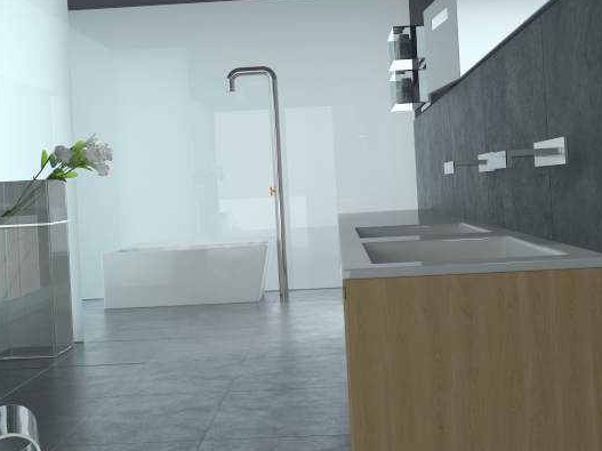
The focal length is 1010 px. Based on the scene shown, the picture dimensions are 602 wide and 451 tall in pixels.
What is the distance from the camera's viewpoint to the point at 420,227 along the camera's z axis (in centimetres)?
534

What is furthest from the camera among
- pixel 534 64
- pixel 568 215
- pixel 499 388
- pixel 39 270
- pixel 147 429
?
pixel 39 270

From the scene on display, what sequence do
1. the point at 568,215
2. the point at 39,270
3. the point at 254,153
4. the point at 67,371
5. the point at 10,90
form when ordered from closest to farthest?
the point at 568,215, the point at 67,371, the point at 39,270, the point at 10,90, the point at 254,153

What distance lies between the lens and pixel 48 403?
661cm

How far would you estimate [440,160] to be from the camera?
6.97m

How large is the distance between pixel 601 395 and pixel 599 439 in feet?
0.38

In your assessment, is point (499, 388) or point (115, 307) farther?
point (115, 307)

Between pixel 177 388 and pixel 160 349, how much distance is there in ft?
5.84

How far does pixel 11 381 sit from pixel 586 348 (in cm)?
562

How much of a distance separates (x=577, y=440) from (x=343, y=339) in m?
5.98

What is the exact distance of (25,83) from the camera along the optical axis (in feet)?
30.2

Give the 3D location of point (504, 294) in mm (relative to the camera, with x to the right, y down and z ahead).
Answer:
(541, 181, 2718)

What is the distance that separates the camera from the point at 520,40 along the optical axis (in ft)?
12.6

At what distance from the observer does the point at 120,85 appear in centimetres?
1303

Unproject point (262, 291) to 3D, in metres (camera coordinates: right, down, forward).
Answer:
(-0.47, 0.80, 12.27)

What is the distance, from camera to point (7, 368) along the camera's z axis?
808cm

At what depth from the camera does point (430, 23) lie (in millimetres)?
6227

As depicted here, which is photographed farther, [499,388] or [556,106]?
[556,106]

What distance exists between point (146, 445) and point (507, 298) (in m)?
3.13

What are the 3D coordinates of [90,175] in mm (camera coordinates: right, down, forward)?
(-2729, -653, 13094)

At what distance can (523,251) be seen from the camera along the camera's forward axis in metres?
3.55

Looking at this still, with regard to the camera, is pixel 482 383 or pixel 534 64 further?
pixel 534 64

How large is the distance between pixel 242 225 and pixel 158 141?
1548 millimetres
